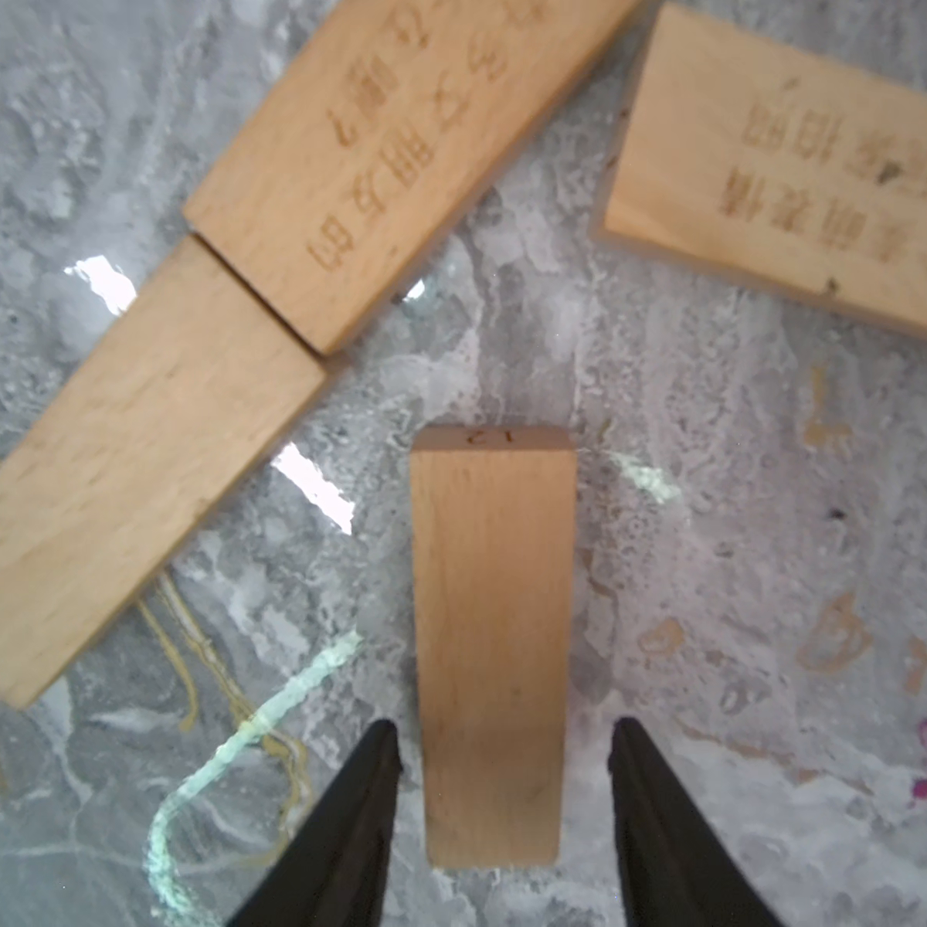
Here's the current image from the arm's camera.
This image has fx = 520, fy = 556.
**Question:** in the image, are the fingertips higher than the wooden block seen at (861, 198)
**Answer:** no

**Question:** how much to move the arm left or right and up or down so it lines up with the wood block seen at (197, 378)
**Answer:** left: 0.042m, then up: 0.065m

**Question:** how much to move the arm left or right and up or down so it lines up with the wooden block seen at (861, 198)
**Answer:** right: 0.047m, then up: 0.085m

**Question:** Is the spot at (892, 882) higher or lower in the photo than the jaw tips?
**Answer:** lower

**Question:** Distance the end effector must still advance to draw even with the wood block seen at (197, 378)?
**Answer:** 0.005m

